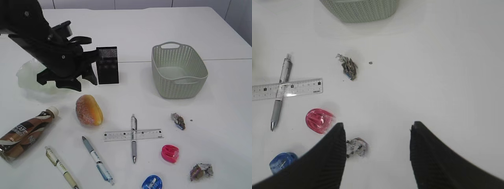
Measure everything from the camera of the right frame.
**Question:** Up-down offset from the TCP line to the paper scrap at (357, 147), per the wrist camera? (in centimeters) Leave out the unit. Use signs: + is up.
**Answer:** -12.8

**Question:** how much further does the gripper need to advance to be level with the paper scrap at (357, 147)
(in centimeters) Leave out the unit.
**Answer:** 12.8

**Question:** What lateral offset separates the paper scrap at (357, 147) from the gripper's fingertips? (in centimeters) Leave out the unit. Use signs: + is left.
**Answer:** 2.8

